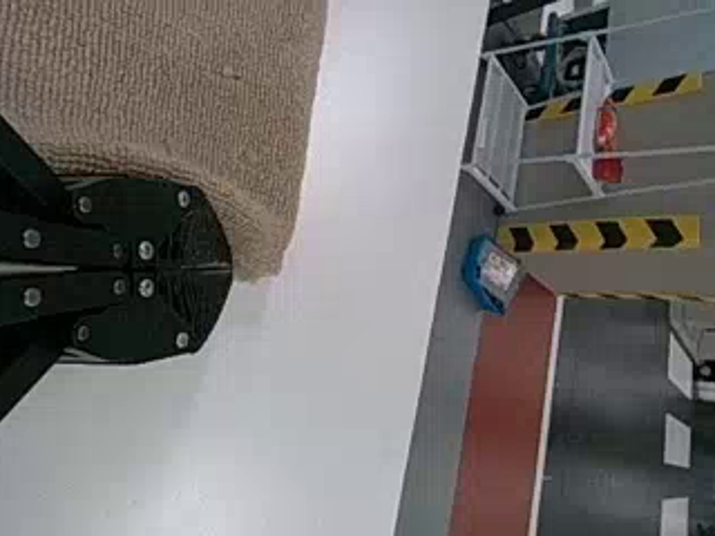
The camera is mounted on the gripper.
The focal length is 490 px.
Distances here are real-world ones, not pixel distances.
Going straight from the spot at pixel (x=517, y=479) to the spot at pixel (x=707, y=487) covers 7.5 m.
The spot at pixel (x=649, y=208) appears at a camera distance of 1.7 m.
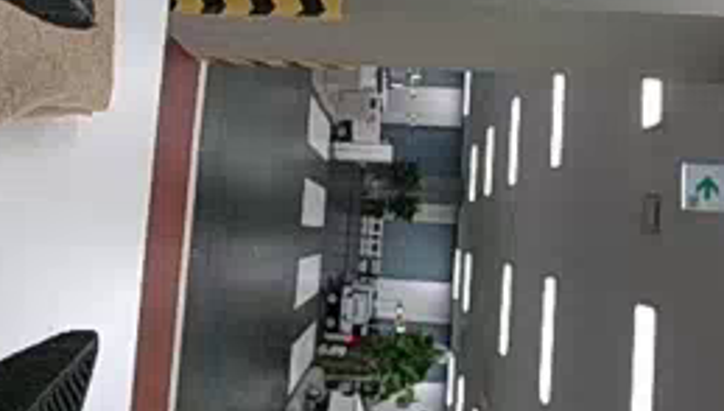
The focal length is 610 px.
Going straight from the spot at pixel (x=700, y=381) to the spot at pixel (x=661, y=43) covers 1.9 m.
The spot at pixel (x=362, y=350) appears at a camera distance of 9.3 m.
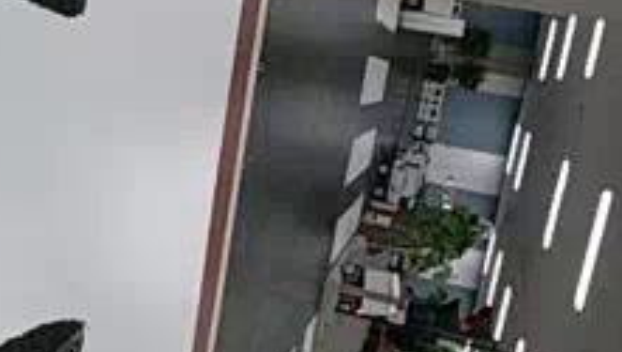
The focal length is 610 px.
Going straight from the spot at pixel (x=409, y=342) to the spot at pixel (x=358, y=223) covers 4.4 m.
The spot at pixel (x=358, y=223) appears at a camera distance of 8.6 m.
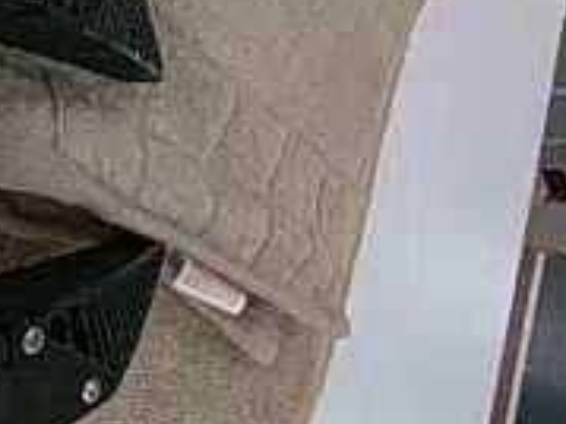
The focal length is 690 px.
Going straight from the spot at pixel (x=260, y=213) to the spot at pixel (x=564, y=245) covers 2.6 m.
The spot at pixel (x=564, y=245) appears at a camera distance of 2.6 m.
